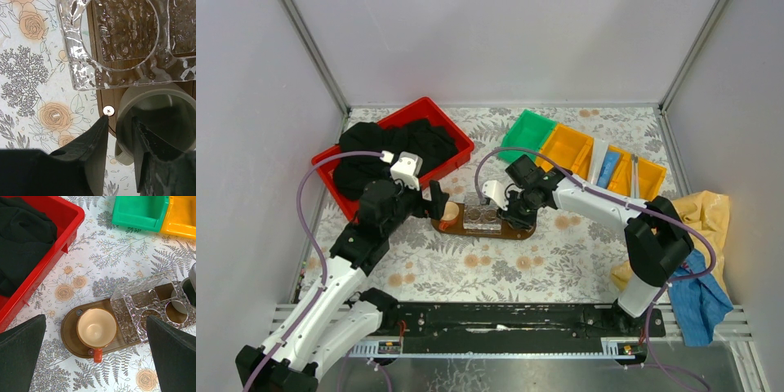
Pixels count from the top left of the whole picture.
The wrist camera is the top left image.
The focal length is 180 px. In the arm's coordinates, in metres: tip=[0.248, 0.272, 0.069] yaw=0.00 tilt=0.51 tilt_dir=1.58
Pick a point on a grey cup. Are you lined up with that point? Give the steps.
Grey cup: at (169, 116)
Spot straight below the gripper: (119, 119)
Gap right in the picture ≈ 0.047 m
Gap up in the picture ≈ -0.010 m
Picture right, in the arm's axes = (cos(yaw), sin(yaw)) = (cos(0.00), sin(0.00)) = (1.000, 0.000)
Picture up, in the arm's axes = (-sin(yaw), cos(yaw)) = (0.000, 1.000)
Move = gap right × picture right + gap up × picture up = 0.047 × (1.000, 0.000) + (-0.010) × (0.000, 1.000) = (0.047, -0.010) m
Target = tip + move = (0.248, 0.272) + (0.047, -0.010) = (0.295, 0.262) m
Length of the move = √(0.047² + (-0.010)²) = 0.048 m
Lined up (within 0.02 m)? 0.048 ≥ 0.02, so no
